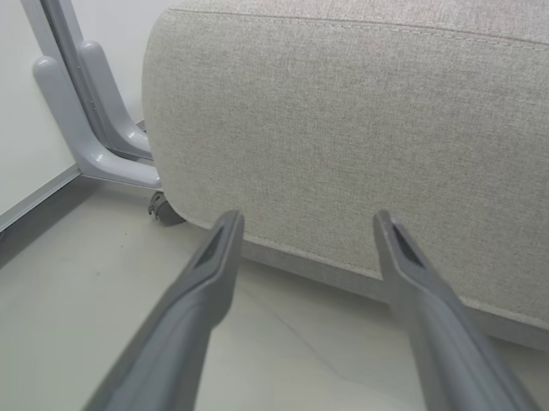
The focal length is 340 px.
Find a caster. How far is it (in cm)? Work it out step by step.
Location: (159, 213)
Opposite edges: (152, 198), (173, 224)
Size in pixels = sqrt((173 - 152)**2 + (224 - 198)**2) = 33 px
True size ~ 5.4 cm
Distance from the camera = focal length * true size / size in pixels = 340 * 5.4 / 33 = 55.6 cm
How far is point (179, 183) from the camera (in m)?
0.35
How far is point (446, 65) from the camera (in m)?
0.21
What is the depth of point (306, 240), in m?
0.33
